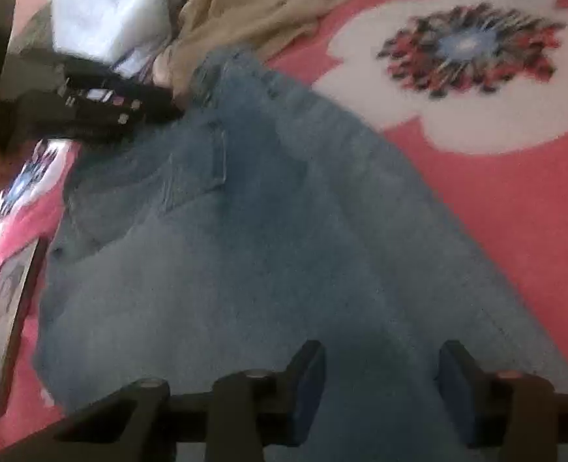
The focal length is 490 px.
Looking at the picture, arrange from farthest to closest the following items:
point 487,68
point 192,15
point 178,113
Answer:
point 192,15 > point 178,113 > point 487,68

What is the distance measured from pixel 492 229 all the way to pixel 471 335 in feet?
0.240

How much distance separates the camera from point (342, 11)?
423mm

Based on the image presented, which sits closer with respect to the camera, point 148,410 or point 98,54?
point 148,410

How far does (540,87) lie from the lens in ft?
0.819

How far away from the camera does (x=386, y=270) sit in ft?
0.642

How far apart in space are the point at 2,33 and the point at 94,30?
31.9 cm

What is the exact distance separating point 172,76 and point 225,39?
67 mm

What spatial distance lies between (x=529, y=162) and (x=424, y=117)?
76 mm

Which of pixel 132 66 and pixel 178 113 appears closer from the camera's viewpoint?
pixel 178 113

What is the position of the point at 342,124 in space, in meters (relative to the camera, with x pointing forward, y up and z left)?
(0.276, 0.061, -0.033)

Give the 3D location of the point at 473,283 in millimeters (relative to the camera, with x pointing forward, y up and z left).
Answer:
(170, -20, -70)

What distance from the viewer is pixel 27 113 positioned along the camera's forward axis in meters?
0.300

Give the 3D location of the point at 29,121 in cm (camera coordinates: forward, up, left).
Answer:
(30.2, 7.5, 18.1)

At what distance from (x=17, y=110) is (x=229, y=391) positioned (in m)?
0.297

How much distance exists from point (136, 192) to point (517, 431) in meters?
0.293

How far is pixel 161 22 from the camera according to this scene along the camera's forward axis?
43.4cm

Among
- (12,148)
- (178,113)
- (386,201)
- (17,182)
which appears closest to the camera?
(386,201)

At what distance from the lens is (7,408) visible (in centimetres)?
28.2

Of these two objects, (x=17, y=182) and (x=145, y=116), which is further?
(x=17, y=182)

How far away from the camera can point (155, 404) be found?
84mm

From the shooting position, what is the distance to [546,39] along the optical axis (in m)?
0.271

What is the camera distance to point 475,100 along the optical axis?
0.268 m
